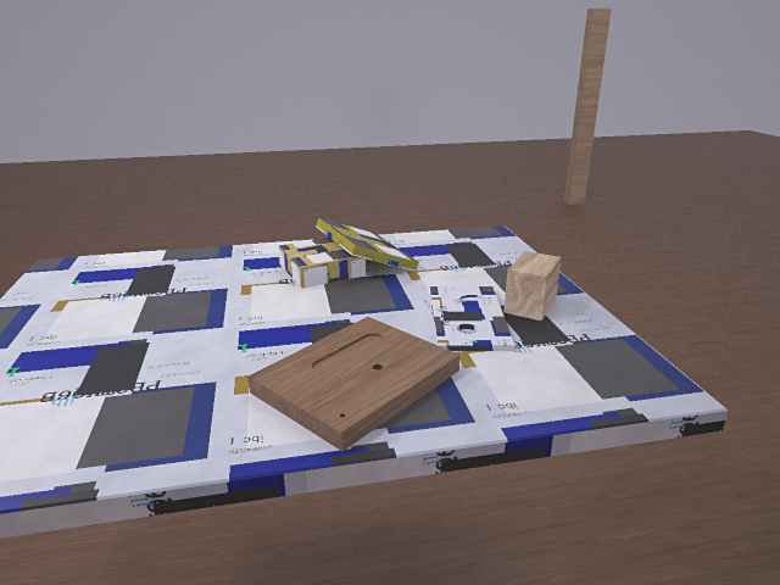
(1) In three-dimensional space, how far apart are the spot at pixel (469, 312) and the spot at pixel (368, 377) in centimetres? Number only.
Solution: 22
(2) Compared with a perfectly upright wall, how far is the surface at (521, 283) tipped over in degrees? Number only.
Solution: 0
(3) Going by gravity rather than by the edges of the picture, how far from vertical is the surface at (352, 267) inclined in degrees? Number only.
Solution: 0
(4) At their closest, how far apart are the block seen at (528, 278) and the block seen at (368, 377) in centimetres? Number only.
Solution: 16
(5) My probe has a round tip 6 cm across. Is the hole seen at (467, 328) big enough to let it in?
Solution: Nope.
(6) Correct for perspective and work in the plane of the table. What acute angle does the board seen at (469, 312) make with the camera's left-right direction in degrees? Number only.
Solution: 90
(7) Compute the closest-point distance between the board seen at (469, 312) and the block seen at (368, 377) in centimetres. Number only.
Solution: 2
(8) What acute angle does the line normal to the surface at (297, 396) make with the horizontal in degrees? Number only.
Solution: 89
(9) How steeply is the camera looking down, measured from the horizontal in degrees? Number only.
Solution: 25
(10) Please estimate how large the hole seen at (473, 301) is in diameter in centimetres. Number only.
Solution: 4
